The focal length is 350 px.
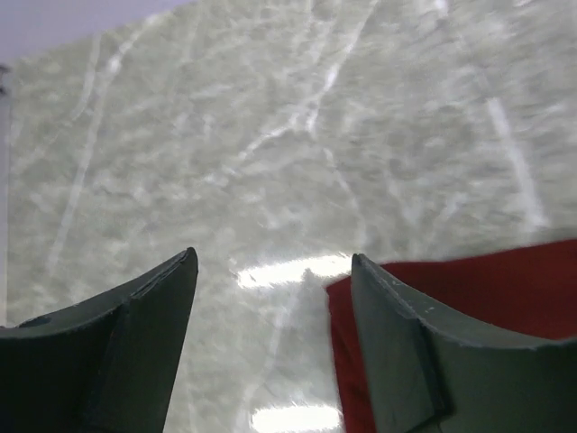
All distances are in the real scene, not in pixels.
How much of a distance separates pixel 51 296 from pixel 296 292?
0.234 metres

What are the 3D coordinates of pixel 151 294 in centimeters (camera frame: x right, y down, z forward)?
(-3.8, 2.1, 10.0)

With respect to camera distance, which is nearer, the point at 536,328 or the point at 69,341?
the point at 69,341

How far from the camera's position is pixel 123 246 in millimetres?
319

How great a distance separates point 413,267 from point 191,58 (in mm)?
274

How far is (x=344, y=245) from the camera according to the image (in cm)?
27.5

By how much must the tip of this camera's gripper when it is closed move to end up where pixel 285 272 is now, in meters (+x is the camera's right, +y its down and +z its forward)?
(0.004, 0.025, 0.133)

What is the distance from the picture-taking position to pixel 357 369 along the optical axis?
0.256 metres

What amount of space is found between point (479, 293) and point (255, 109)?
0.752ft

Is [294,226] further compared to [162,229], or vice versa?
[162,229]

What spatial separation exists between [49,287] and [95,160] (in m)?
0.128

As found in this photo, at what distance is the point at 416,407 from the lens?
73 millimetres

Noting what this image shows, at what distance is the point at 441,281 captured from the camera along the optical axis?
0.251 metres

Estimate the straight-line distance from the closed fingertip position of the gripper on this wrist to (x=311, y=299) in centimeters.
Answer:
13.5

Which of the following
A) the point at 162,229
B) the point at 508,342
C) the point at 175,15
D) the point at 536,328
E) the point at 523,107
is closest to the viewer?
the point at 508,342

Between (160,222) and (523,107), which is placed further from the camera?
(160,222)

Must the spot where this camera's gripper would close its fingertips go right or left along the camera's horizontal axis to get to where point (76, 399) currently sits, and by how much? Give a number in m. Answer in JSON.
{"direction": "left", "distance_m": 0.034}

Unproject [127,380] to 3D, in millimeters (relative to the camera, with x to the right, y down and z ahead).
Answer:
(-39, 39, 85)

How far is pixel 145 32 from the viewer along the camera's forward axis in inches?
13.85

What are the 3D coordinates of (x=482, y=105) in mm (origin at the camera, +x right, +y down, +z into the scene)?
(150, -86, 268)

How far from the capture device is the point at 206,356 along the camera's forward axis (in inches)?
11.25

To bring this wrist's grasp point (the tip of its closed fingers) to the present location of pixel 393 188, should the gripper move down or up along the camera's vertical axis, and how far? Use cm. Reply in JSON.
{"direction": "up", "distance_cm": 4.1}

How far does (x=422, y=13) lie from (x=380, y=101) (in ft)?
0.272

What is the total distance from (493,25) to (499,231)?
164 millimetres

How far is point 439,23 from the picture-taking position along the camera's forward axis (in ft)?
0.937

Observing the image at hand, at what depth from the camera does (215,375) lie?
282 millimetres

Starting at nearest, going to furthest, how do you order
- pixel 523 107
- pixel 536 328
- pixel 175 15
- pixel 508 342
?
1. pixel 508 342
2. pixel 536 328
3. pixel 523 107
4. pixel 175 15
